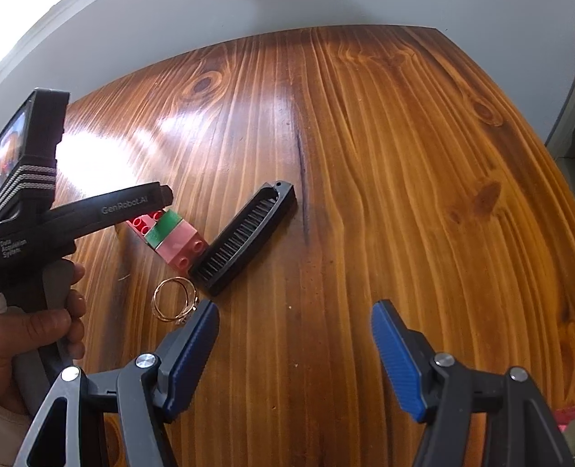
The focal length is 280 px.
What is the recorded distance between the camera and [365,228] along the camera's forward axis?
20.3cm

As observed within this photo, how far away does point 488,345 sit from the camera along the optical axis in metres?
0.142

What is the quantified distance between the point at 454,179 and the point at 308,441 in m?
0.233

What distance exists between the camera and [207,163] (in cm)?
26.8

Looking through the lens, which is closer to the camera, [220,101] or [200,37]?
[220,101]

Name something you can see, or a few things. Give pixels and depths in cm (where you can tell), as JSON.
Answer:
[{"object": "ring", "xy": [175, 306]}, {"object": "black comb", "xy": [245, 244], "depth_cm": 19.3}]

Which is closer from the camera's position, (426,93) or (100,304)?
(100,304)

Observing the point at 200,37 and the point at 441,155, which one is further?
the point at 200,37

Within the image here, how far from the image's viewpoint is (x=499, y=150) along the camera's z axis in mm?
220

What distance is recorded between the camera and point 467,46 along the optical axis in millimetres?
463

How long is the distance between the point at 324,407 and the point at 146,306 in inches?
6.06

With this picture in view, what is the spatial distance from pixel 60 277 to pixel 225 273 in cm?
11.3

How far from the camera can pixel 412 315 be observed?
16.5 centimetres

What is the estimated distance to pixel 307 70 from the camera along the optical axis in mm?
335

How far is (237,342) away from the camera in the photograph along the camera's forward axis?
0.580 ft

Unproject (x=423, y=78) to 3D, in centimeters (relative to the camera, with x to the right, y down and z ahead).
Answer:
(17.9, -20.6, 29.6)

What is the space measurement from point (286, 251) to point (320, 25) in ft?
1.756

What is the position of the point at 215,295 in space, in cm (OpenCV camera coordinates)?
(-5.2, 4.4, 19.2)
